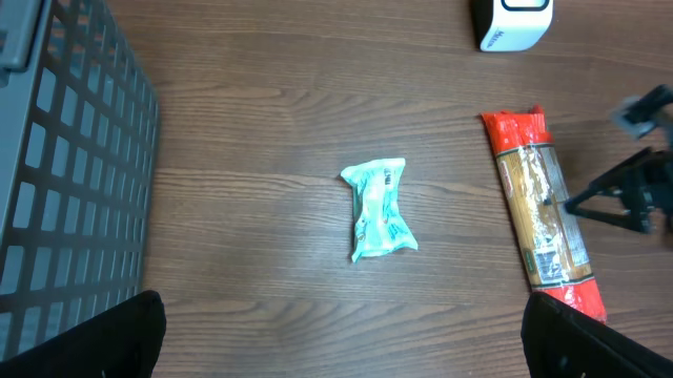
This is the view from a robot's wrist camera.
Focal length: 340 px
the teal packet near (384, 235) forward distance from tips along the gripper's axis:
29 centimetres.
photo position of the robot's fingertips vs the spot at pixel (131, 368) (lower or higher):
Higher.
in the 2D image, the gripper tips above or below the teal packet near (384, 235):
Below.
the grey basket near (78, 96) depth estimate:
24 centimetres.
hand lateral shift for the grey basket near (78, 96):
Left 19 centimetres.
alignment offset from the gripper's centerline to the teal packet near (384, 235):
Right 6 centimetres / down 17 centimetres.
